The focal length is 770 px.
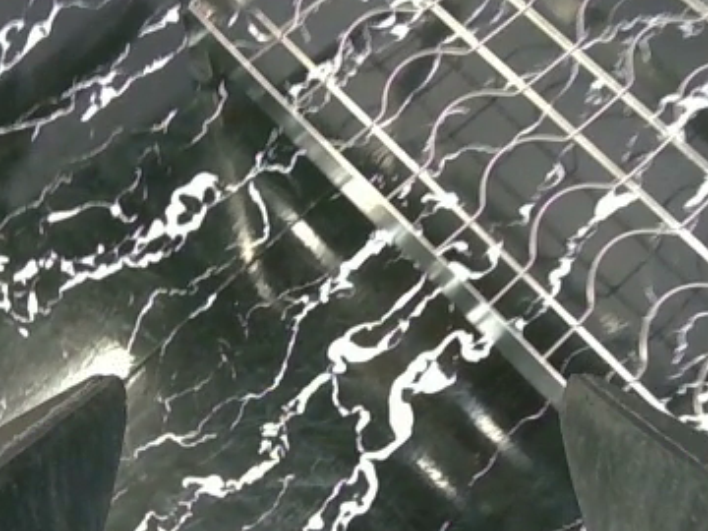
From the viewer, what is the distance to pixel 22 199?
45.0 cm

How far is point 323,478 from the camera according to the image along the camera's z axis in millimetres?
400

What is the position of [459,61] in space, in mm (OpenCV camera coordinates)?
(67, -130, 499)

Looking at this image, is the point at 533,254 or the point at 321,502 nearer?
the point at 321,502

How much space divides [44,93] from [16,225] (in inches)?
3.52

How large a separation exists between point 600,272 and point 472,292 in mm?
78

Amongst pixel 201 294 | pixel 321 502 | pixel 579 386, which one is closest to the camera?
pixel 579 386

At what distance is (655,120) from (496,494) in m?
0.26

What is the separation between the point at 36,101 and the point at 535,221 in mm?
313

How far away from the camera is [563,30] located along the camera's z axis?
512 millimetres

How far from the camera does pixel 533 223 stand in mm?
459

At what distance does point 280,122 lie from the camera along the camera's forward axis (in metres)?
0.48

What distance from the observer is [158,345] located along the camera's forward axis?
0.42m

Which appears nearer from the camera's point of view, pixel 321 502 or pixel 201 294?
pixel 321 502

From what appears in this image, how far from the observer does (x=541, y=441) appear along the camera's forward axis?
41.1cm

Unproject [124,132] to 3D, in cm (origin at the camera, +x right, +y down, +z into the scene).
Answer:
(-13.9, -8.0, 46.9)

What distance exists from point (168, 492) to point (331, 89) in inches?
10.21

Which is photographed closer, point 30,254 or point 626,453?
point 626,453

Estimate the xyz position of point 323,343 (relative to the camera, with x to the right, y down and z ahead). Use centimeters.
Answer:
(-1.7, 4.3, 42.7)

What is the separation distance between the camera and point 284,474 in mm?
400

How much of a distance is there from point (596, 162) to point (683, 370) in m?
0.14

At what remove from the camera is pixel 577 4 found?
52.0 centimetres

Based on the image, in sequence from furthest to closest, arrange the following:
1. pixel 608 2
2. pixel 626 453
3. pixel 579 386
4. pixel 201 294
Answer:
pixel 608 2
pixel 201 294
pixel 579 386
pixel 626 453
